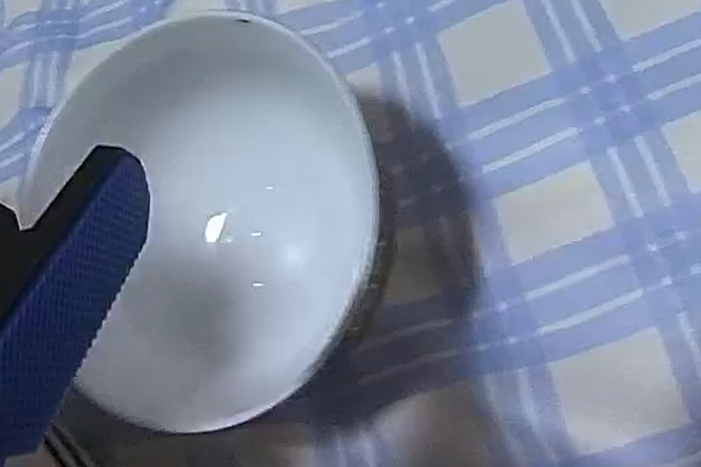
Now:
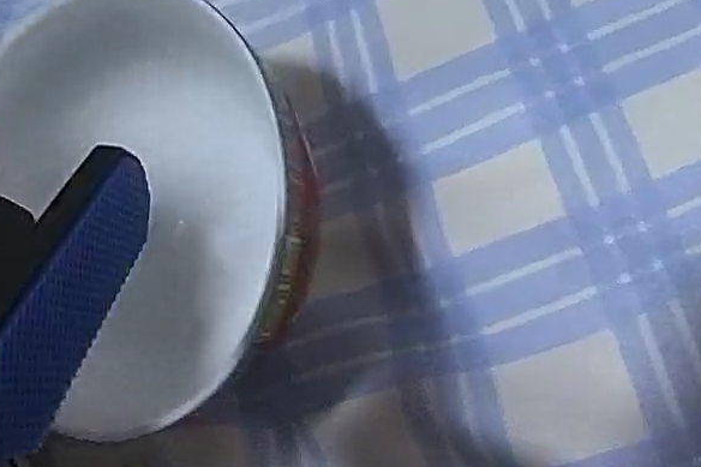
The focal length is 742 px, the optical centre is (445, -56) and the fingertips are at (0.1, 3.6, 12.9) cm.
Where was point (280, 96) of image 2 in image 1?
[369, 122]
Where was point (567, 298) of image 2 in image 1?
[616, 299]
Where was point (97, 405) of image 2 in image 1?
[171, 405]
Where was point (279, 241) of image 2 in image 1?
[368, 252]
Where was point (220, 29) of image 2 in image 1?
[309, 58]
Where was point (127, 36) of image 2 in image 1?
[215, 64]
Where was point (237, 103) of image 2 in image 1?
[320, 127]
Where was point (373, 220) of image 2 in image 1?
[438, 233]
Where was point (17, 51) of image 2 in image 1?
[101, 75]
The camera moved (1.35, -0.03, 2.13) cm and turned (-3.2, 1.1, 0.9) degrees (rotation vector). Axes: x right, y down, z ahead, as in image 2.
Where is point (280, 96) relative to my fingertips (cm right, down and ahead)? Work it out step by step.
Match in image 1: (369, 122)
Lens distortion: small
Corrected for the turn = (369, 122) rotated by (3.2, -1.1, -0.9) degrees = (358, 80)
Parallax in x = 358 − 280 = 78 px
Pixels from centre = 358 − 445 = -87 px
Depth = (focal length × move right − pixels from centre × move ahead) ÷ parallax = (742 × 1.35 − (-87) × 2.13) ÷ 78 = (1001.7 − (-185.31)) ÷ 78 = 1187.01 ÷ 78 = 15.2 cm
Right of the camera ≈ -3.5 cm
Down from the camera ≈ 3.2 cm
Offset = (right, down, depth) − fingertips = (-3.5, 3.2, 15.2) − (0.1, 3.6, 12.9) = (-3.6, -0.4, 2.3) cm
Between the fingers? no
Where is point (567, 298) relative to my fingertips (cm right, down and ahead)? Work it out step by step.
Match in image 1: (616, 299)
Lens distortion: too large to triangulate
Estimated depth ≈ 15.2 cm
Right of the camera ≈ 2.7 cm
Down from the camera ≈ 8.0 cm
Offset = (right, down, depth) − fingertips = (2.7, 8.0, 15.2) − (0.1, 3.6, 12.9) = (2.6, 4.4, 2.3) cm
Between the fingers? no
